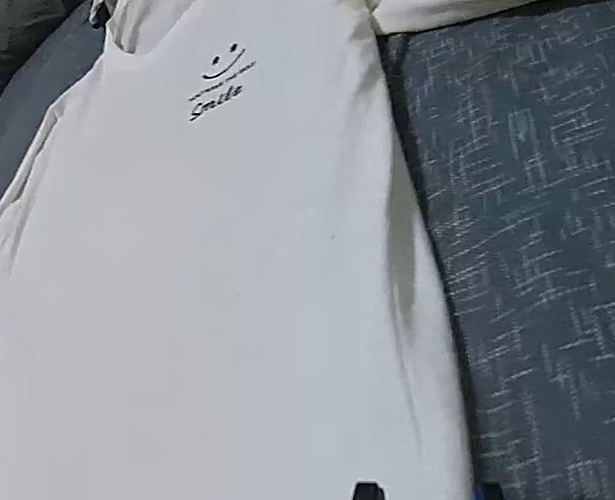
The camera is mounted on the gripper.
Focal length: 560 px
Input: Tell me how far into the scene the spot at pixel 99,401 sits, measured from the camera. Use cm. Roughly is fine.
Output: approx. 30 cm
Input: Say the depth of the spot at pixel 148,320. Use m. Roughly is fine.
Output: approx. 0.30 m
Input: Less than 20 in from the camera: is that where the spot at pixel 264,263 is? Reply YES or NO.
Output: YES
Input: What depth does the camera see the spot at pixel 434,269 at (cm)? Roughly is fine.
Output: approx. 20 cm
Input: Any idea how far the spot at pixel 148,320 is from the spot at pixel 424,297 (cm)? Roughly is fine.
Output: approx. 18 cm
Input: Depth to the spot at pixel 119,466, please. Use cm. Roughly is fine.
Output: approx. 26 cm
